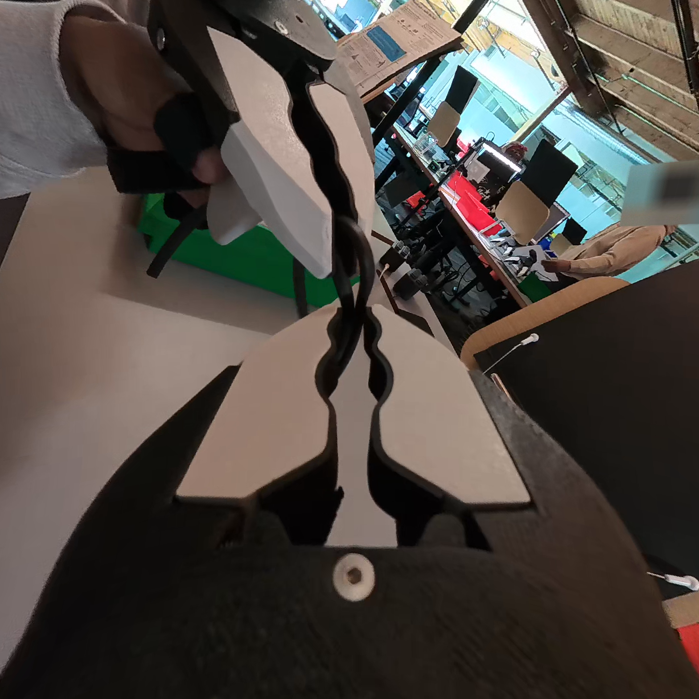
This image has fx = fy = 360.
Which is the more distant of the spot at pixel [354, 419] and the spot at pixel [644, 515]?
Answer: The spot at pixel [354, 419].
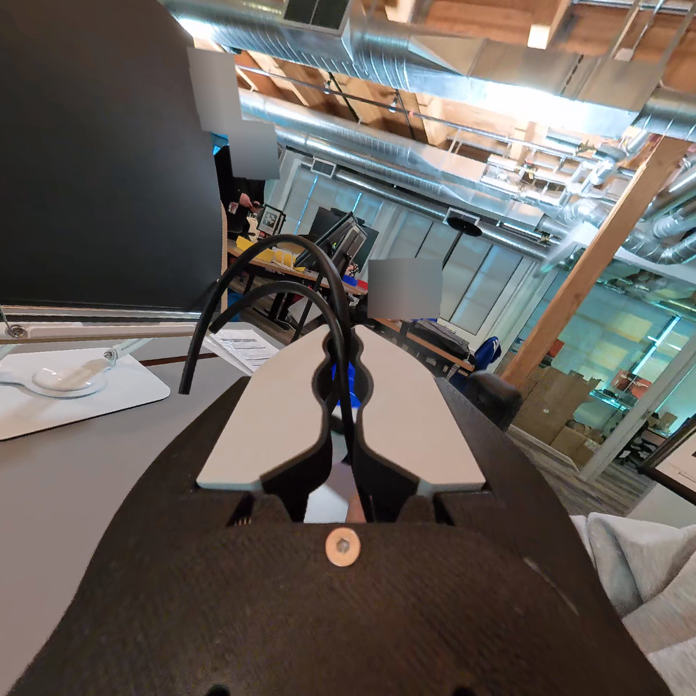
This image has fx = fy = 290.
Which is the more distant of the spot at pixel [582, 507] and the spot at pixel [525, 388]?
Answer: The spot at pixel [525, 388].
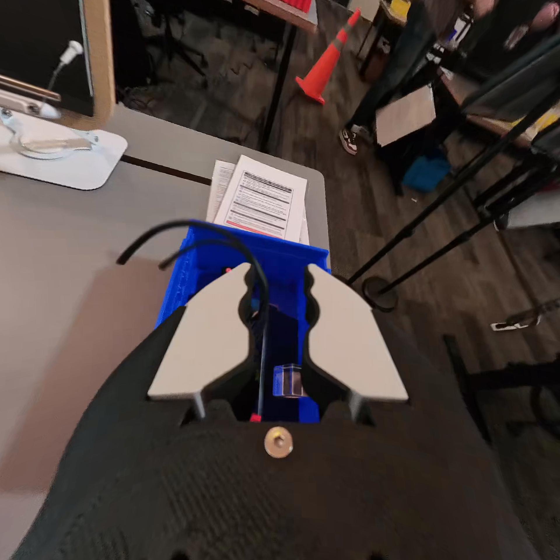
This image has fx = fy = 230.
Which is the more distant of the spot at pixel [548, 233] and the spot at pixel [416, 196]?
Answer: The spot at pixel [548, 233].
